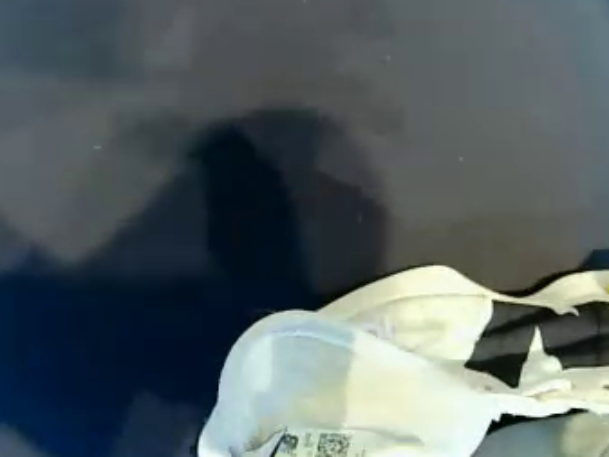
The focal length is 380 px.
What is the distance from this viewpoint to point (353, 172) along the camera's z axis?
0.594 feet

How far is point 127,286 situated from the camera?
0.527 ft

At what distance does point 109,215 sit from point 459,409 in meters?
0.176

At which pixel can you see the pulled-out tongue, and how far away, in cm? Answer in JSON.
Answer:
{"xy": [306, 400], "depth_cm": 12.2}

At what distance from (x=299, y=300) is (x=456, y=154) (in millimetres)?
114

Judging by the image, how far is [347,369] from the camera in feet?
0.433

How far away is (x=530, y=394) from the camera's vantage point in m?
0.159

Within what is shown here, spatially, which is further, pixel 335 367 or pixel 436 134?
pixel 436 134

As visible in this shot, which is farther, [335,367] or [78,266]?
[78,266]

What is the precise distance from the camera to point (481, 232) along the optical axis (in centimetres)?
19.5

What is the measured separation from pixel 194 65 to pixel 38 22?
0.326 ft

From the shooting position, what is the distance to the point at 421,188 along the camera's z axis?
18.8 centimetres

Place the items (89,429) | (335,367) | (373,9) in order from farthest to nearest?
(373,9) → (89,429) → (335,367)

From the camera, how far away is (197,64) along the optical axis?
6.63 inches

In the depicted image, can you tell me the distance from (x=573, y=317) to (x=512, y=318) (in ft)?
0.177

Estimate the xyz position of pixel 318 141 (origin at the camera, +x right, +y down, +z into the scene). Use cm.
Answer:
(0.7, -4.1, 17.8)

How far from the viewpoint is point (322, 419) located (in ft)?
0.391

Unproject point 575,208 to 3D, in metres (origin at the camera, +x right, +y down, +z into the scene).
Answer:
(0.181, -0.025, 0.210)
